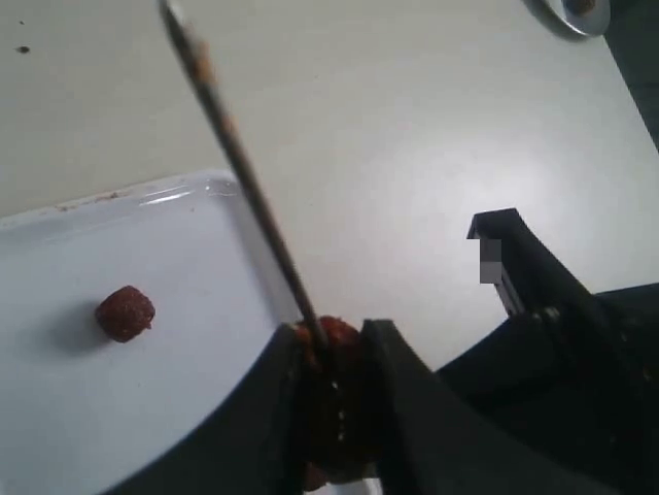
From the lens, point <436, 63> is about 497 mm away.
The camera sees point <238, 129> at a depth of 354 mm.
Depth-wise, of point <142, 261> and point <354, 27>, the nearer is point <142, 261>.
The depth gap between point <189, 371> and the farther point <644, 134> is 419 mm.
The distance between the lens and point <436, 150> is 463 mm.
